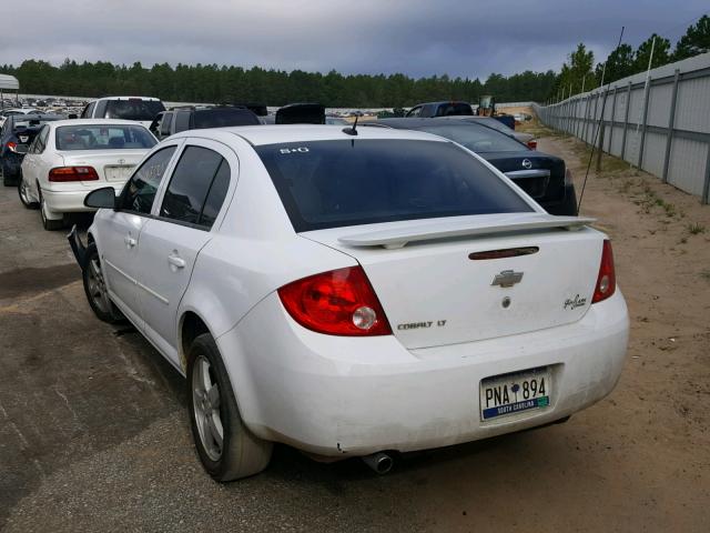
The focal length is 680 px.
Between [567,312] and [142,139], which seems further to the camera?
[142,139]

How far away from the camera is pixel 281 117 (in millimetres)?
13609

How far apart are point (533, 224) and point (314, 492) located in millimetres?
1573

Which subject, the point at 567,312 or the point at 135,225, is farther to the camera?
the point at 135,225

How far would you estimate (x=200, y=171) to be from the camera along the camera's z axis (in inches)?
147

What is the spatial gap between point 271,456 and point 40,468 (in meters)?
1.20

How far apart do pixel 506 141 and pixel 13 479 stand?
6839 mm

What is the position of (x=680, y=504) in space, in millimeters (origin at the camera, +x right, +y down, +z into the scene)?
(1459, 1066, 3055)

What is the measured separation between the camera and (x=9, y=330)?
18.4ft

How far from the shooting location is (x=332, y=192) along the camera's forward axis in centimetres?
326

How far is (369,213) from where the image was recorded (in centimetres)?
319

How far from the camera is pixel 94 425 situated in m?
3.85

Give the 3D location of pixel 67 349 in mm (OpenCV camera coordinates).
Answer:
(-2160, 620, 5113)

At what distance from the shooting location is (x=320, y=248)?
275 centimetres

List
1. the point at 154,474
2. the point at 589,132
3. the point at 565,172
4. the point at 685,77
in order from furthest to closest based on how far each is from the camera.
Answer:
the point at 589,132 → the point at 685,77 → the point at 565,172 → the point at 154,474

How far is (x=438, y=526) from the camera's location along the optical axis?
114 inches

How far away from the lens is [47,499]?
10.2 feet

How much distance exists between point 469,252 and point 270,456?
4.35ft

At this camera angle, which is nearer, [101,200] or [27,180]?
[101,200]

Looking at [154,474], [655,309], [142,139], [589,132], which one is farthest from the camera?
[589,132]

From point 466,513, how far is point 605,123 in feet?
70.6

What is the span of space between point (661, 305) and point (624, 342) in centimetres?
333

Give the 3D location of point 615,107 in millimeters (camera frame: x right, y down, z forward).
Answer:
(7860, -4810, 20594)
